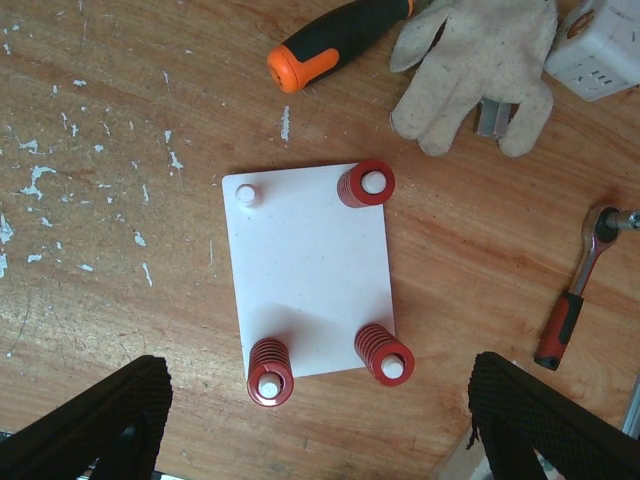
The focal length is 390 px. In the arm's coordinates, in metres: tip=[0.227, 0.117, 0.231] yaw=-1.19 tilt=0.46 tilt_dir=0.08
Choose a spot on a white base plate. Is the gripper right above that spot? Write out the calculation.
White base plate: at (311, 260)
Going straight down, the gripper lands at: (285, 274)
Gap right in the image ≈ 0.020 m
Gap up in the image ≈ 0.010 m
Image right, in the arm's axes = (cos(yaw), sin(yaw)) = (cos(-1.19), sin(-1.19)) = (0.372, -0.928)
Image up, in the arm's axes = (-sin(yaw), cos(yaw)) = (0.928, 0.372)
Move = gap right * image right + gap up * image up = 0.020 * (0.372, -0.928) + 0.010 * (0.928, 0.372) = (0.017, -0.015) m
Goal = tip + move = (0.227, 0.117) + (0.017, -0.015) = (0.244, 0.102) m
Length of the move = sqrt(0.017^2 + (-0.015)^2) = 0.023 m
Lined up (within 0.02 m)? 0.023 >= 0.02, so no
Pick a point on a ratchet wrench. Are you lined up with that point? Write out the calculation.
Ratchet wrench: at (580, 290)
Going straight down, the gripper lands at: (285, 274)
Gap right in the image ≈ 0.252 m
Gap up in the image ≈ -0.020 m
Image right, in the arm's axes = (cos(yaw), sin(yaw)) = (cos(-1.19), sin(-1.19)) = (0.372, -0.928)
Image up, in the arm's axes = (-sin(yaw), cos(yaw)) = (0.928, 0.372)
Move = gap right * image right + gap up * image up = 0.252 * (0.372, -0.928) + (-0.020) * (0.928, 0.372) = (0.075, -0.241) m
Goal = tip + move = (0.227, 0.117) + (0.075, -0.241) = (0.302, -0.124) m
Length of the move = sqrt(0.075^2 + (-0.241)^2) = 0.252 m
Lined up (within 0.02 m)? 0.252 >= 0.02, so no
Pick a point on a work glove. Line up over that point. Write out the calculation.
Work glove: at (480, 60)
Going straight down, the gripper lands at: (285, 274)
Gap right in the image ≈ 0.139 m
Gap up in the image ≈ 0.153 m
Image right, in the arm's axes = (cos(yaw), sin(yaw)) = (cos(-1.19), sin(-1.19)) = (0.372, -0.928)
Image up, in the arm's axes = (-sin(yaw), cos(yaw)) = (0.928, 0.372)
Move = gap right * image right + gap up * image up = 0.139 * (0.372, -0.928) + 0.153 * (0.928, 0.372) = (0.194, -0.072) m
Goal = tip + move = (0.227, 0.117) + (0.194, -0.072) = (0.421, 0.045) m
Length of the move = sqrt(0.194^2 + (-0.072)^2) = 0.207 m
Already lined up (within 0.02 m)? 0.207 >= 0.02, so no
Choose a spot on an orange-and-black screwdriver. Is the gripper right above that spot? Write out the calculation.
Orange-and-black screwdriver: at (340, 41)
Going straight down, the gripper lands at: (285, 274)
Gap right in the image ≈ 0.040 m
Gap up in the image ≈ 0.167 m
Image right, in the arm's axes = (cos(yaw), sin(yaw)) = (cos(-1.19), sin(-1.19)) = (0.372, -0.928)
Image up, in the arm's axes = (-sin(yaw), cos(yaw)) = (0.928, 0.372)
Move = gap right * image right + gap up * image up = 0.040 * (0.372, -0.928) + 0.167 * (0.928, 0.372) = (0.170, 0.025) m
Goal = tip + move = (0.227, 0.117) + (0.170, 0.025) = (0.397, 0.142) m
Length of the move = sqrt(0.170^2 + 0.025^2) = 0.172 m
Lined up (within 0.02 m)? 0.172 >= 0.02, so no
